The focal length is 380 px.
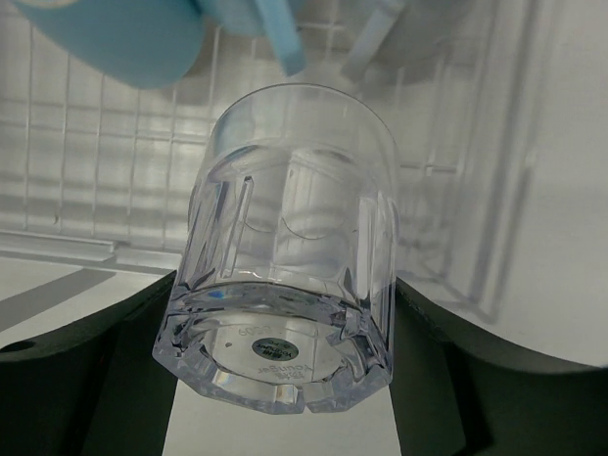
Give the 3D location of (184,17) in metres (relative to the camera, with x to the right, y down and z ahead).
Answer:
(-0.075, -0.132, 0.238)

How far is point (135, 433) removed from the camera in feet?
0.315

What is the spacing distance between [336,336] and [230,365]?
0.032m

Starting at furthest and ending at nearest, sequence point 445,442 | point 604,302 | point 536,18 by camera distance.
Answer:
point 604,302
point 536,18
point 445,442

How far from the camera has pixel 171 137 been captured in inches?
12.56

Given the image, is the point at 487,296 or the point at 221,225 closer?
the point at 221,225

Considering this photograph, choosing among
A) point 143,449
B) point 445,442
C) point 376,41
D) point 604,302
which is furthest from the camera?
point 604,302

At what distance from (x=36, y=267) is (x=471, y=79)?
1.331ft

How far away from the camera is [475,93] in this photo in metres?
0.311

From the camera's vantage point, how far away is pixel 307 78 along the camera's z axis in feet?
1.020

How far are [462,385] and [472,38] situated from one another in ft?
1.029

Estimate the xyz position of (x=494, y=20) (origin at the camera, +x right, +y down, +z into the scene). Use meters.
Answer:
(0.151, -0.164, 0.303)

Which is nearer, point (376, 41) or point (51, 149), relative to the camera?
point (376, 41)

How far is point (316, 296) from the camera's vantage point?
93mm

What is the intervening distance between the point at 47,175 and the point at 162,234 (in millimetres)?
110

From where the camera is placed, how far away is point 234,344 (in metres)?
0.099

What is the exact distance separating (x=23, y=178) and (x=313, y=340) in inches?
13.44

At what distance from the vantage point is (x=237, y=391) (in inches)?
4.35

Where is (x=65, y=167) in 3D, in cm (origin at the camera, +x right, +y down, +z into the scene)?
(-20.4, -5.1, 32.3)

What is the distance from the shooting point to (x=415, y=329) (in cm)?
9.9

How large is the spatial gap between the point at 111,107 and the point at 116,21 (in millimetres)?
137

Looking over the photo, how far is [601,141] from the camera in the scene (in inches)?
12.40
